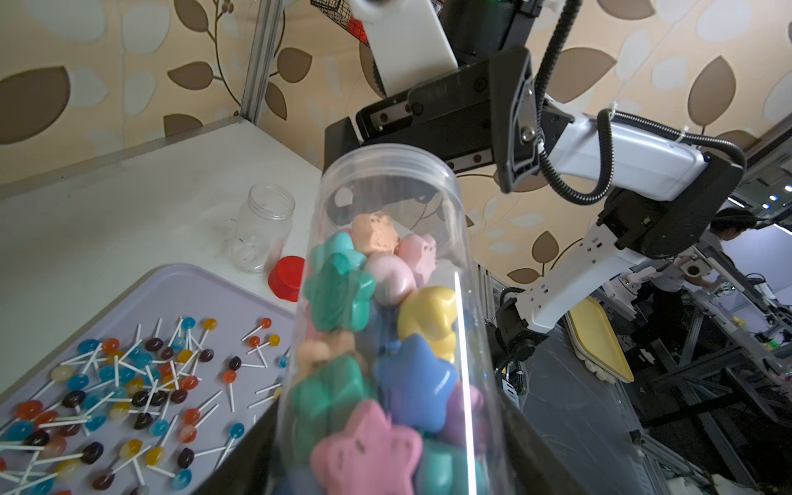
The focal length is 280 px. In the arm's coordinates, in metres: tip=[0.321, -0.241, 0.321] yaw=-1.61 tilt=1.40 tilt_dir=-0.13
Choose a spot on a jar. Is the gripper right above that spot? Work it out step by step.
Jar: at (262, 229)
Spot straight below the gripper: (395, 403)
Error right in the picture ~ -0.107 m
Error up in the picture ~ 0.278 m
Picture right, in the arm's axes = (cos(yaw), sin(yaw)) = (cos(-1.61), sin(-1.61)) = (-0.039, -0.999)
Picture up, in the arm's axes = (-sin(yaw), cos(yaw)) = (0.999, -0.039)
Move = error right * picture right + error up * picture up = -0.107 * (-0.039, -0.999) + 0.278 * (0.999, -0.039) = (0.282, 0.096) m
Target = tip + move = (0.321, -0.241) + (0.282, 0.096) = (0.603, -0.145) m
Distance to move = sqrt(0.282**2 + 0.096**2) = 0.298 m
Lined up (within 0.02 m)? 0.298 >= 0.02, so no
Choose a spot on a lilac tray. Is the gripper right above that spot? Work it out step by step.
Lilac tray: at (182, 291)
Spot straight below the gripper: (395, 403)
Error right in the picture ~ -0.171 m
Error up in the picture ~ 0.215 m
Picture right, in the arm's axes = (cos(yaw), sin(yaw)) = (cos(-1.61), sin(-1.61)) = (-0.039, -0.999)
Picture up, in the arm's axes = (-sin(yaw), cos(yaw)) = (0.999, -0.039)
Move = error right * picture right + error up * picture up = -0.171 * (-0.039, -0.999) + 0.215 * (0.999, -0.039) = (0.221, 0.162) m
Target = tip + move = (0.321, -0.241) + (0.221, 0.162) = (0.542, -0.079) m
Distance to move = sqrt(0.221**2 + 0.162**2) = 0.274 m
Lined up (within 0.02 m)? 0.274 >= 0.02, so no
